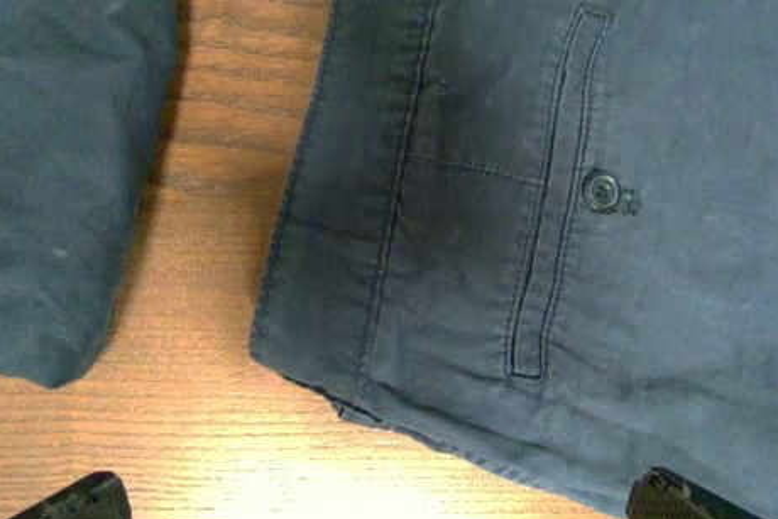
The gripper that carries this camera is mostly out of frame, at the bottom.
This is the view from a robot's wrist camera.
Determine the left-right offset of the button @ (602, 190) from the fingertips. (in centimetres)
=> About 8.3 cm right, I think.
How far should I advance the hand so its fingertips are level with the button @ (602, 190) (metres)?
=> Still 0.132 m.
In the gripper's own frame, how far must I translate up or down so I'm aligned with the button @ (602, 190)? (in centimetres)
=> Move the gripper 2.1 cm up.
